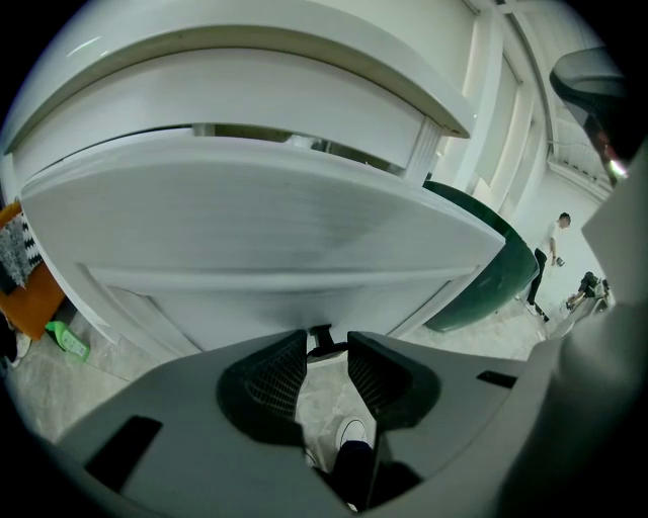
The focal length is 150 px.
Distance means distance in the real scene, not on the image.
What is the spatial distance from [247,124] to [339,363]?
69.7cm

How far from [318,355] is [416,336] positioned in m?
0.90

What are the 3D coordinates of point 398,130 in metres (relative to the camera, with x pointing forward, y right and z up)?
(0.164, 0.101, 0.178)

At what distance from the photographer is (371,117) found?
0.15 m

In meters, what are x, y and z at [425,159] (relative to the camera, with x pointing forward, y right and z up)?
(0.198, 0.163, 0.160)

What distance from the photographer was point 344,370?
1.633 ft

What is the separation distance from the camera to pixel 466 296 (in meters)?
0.48

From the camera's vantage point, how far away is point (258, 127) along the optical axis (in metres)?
0.14

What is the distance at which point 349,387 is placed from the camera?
0.45 m

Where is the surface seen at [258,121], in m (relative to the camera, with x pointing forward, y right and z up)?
(0.128, -0.074, 0.150)

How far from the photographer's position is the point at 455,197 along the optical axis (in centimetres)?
38.3

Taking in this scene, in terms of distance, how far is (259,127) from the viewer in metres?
0.14

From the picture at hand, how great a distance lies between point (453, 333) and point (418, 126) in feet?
3.75

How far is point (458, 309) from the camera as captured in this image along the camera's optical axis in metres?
0.55

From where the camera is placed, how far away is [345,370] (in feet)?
1.64
